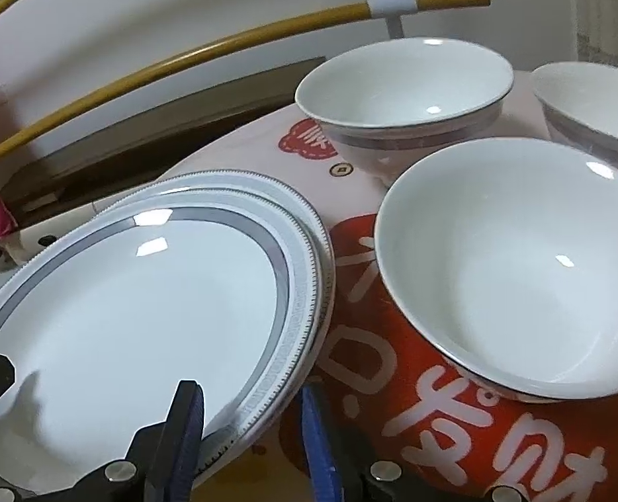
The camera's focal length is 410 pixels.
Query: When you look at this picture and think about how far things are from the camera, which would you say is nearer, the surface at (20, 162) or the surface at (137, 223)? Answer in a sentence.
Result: Looking at the surface at (20, 162) and the surface at (137, 223), what sits nearer the lens is the surface at (137, 223).
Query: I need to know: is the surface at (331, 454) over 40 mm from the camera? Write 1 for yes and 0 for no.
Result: 1
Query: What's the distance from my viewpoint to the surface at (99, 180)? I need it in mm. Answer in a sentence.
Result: The distance from the camera to the surface at (99, 180) is 1318 mm.
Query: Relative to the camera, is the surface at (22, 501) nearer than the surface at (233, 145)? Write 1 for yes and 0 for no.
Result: 1
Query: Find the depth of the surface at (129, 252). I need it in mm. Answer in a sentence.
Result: The range from the camera to the surface at (129, 252) is 224 mm.
